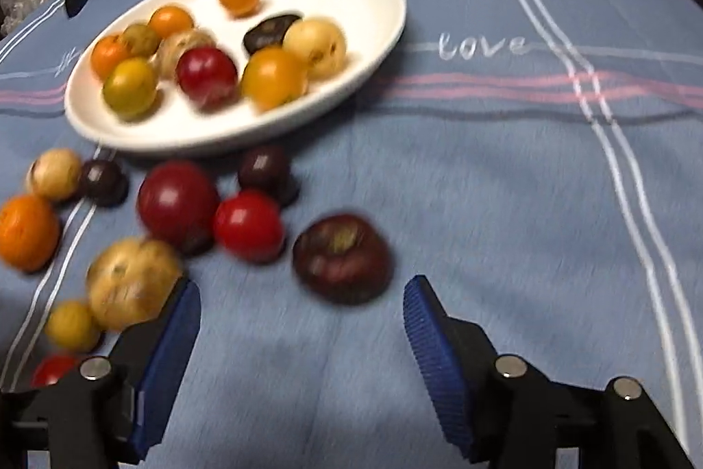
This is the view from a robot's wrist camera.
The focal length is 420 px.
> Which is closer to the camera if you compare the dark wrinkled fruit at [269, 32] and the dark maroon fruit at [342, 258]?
From the camera's viewpoint, the closer of the dark wrinkled fruit at [269, 32] and the dark maroon fruit at [342, 258] is the dark maroon fruit.
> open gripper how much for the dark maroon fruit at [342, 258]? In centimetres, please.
The span of the dark maroon fruit at [342, 258] from edge to edge is 3.5 centimetres.
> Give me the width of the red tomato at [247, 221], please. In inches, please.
The width across the red tomato at [247, 221] works out to 1.2 inches.
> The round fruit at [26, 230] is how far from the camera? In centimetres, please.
Seen from the camera, the round fruit at [26, 230] lies at a depth of 19.2 centimetres.
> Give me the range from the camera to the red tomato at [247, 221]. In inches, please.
From where the picture was taken, the red tomato at [247, 221] is about 6.9 inches away.
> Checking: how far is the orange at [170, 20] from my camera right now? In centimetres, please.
From the viewpoint of this photo, the orange at [170, 20] is 31.3 centimetres away.
